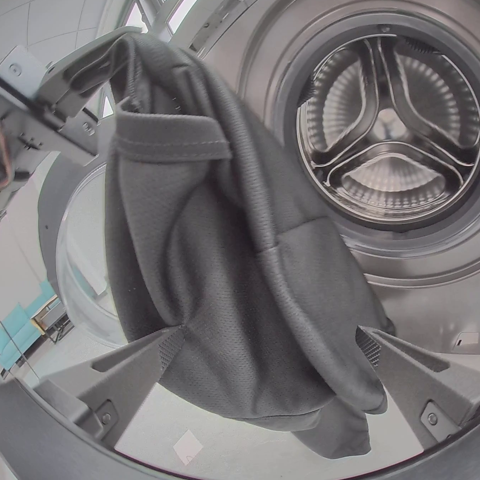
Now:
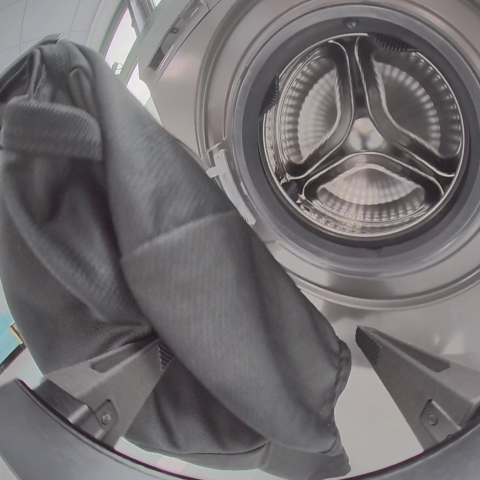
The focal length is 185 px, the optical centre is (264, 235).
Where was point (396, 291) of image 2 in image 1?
[419, 271]
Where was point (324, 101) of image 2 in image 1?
[345, 89]
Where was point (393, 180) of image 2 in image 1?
[415, 168]
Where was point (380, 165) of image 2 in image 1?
[403, 153]
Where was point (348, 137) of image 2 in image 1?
[373, 127]
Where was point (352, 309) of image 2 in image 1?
[378, 287]
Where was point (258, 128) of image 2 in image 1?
[294, 119]
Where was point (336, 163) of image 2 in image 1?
[361, 152]
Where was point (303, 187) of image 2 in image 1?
[328, 174]
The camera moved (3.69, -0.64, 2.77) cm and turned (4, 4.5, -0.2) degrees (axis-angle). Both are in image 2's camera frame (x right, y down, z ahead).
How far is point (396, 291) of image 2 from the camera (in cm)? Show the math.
In image 1: (419, 271)
Lens distortion: too large to triangulate
Depth ≈ 23.1 cm
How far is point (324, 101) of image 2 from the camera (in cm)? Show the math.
In image 1: (345, 89)
Lens distortion: too large to triangulate
Depth ≈ 39.1 cm
